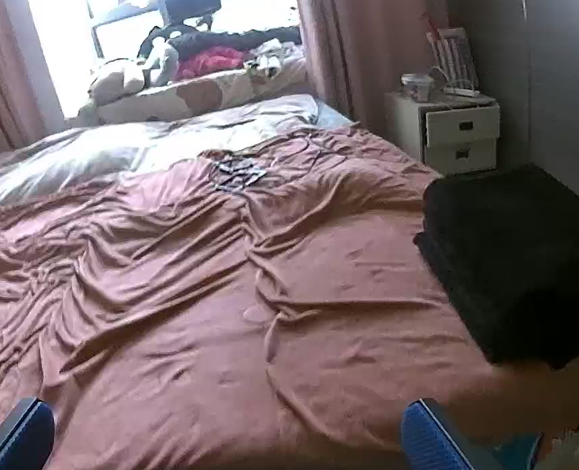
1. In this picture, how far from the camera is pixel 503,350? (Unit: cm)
32.4
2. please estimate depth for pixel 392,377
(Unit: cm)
33.9
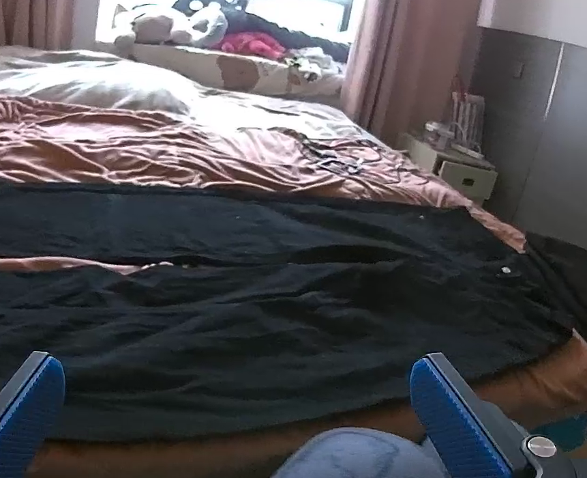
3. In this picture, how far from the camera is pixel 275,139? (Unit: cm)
113.8
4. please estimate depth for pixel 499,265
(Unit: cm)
73.7
